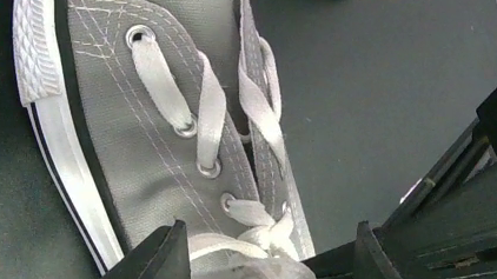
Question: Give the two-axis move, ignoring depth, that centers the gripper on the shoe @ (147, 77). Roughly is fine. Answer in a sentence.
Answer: 40 millimetres left and 12 millimetres up should do it.

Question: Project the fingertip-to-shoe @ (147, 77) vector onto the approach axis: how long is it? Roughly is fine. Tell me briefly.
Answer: Still 62 millimetres.

